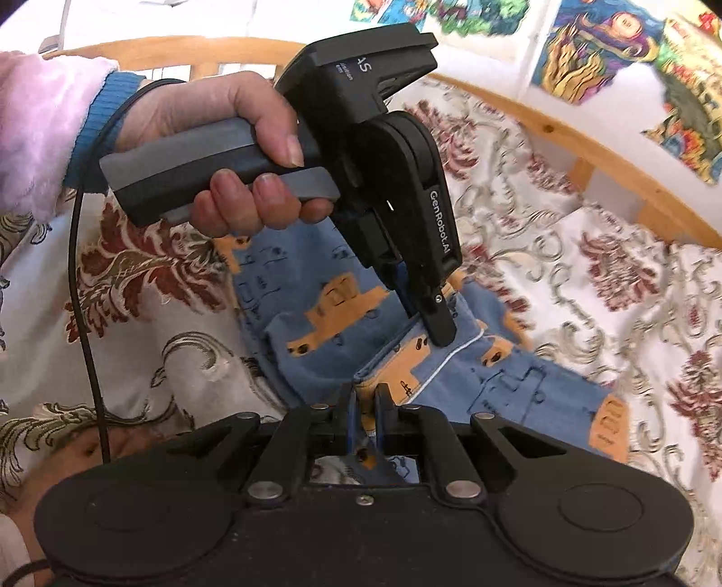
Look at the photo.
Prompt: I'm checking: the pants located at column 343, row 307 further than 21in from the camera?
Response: no

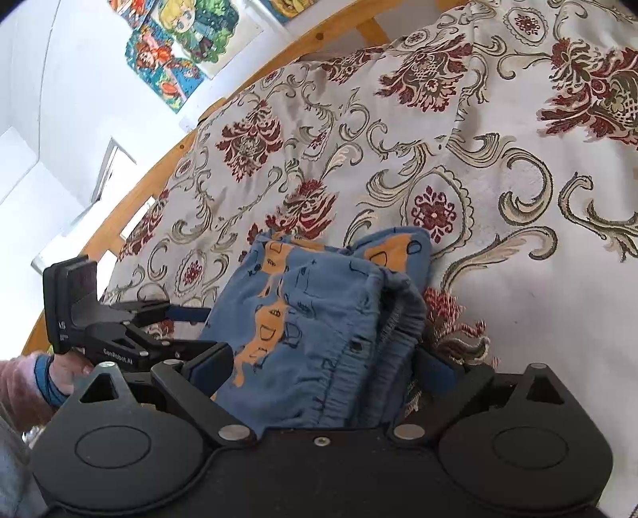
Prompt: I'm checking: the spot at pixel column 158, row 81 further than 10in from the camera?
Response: yes

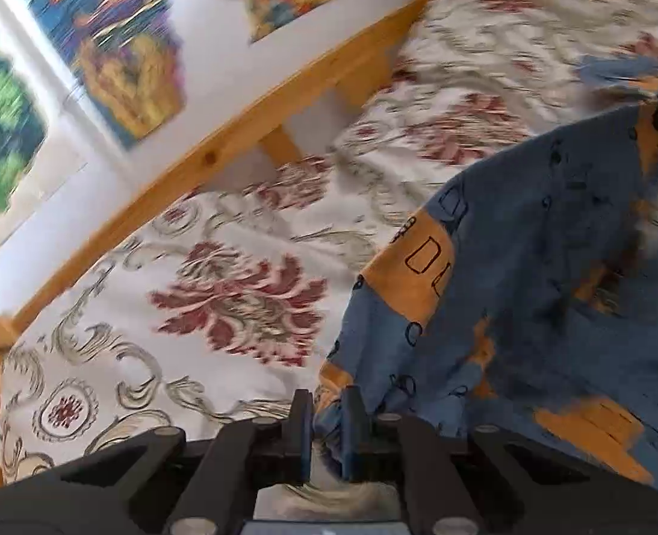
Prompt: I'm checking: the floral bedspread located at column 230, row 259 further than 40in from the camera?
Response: no

